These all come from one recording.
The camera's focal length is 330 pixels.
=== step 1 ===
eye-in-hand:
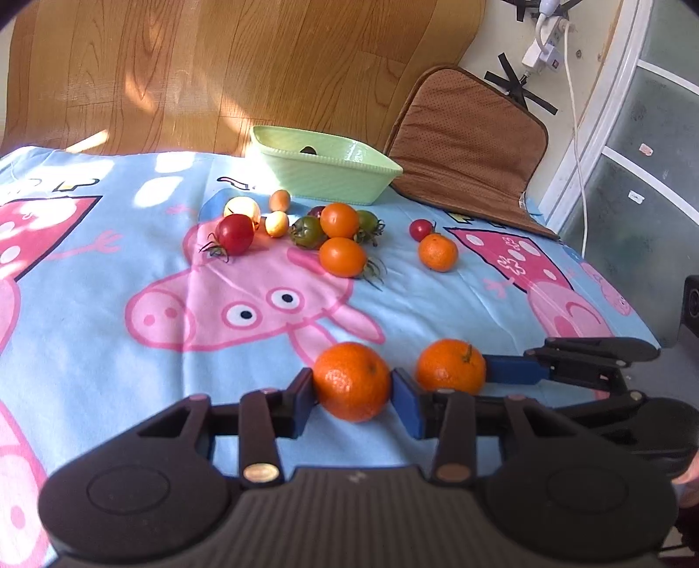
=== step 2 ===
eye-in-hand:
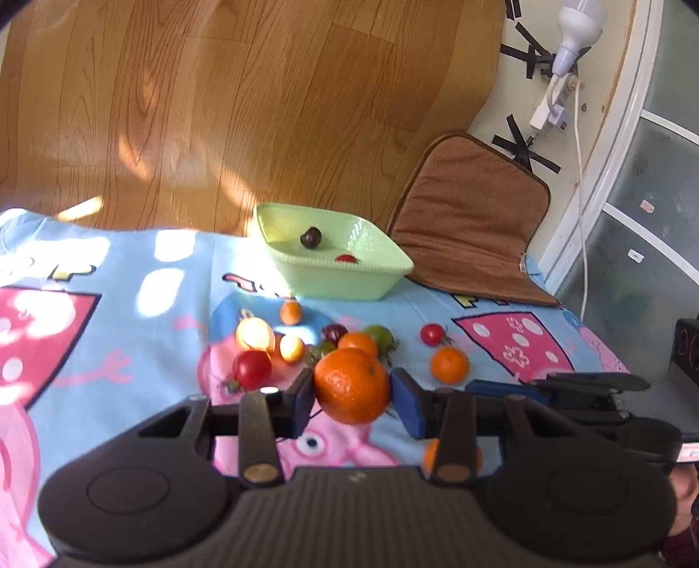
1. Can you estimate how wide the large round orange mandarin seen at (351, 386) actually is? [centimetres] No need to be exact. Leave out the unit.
3
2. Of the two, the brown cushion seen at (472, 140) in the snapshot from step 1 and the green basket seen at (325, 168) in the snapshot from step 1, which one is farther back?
brown cushion
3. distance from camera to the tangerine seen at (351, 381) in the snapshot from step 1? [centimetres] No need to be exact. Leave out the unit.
14
